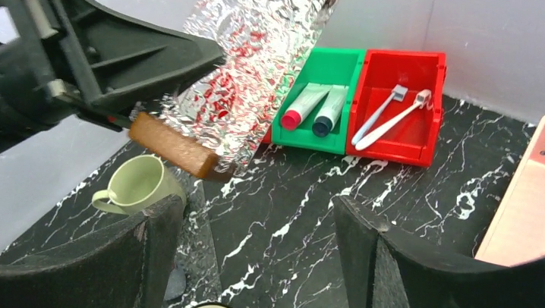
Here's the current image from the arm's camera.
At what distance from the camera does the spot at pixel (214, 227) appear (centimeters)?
Roughly 50.4 cm.

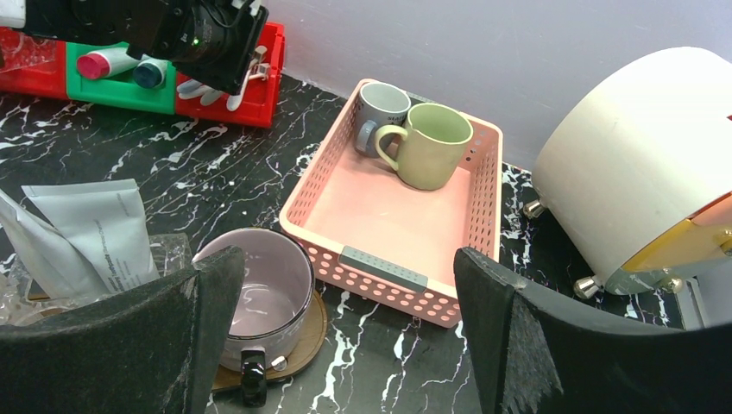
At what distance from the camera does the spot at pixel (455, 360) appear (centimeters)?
Roughly 37.8 cm.

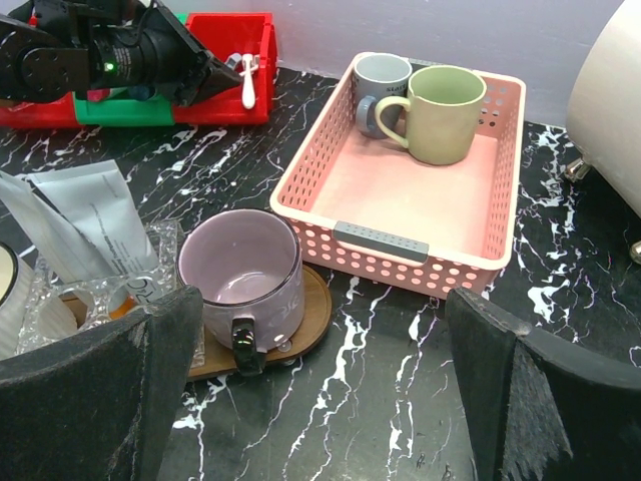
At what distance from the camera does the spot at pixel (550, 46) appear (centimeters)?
Roughly 53.1 cm.

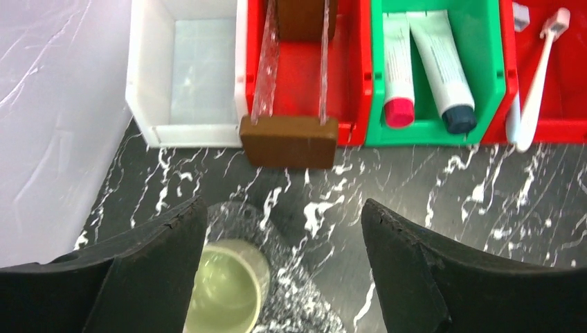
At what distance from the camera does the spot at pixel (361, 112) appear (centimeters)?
Roughly 29.5 cm.

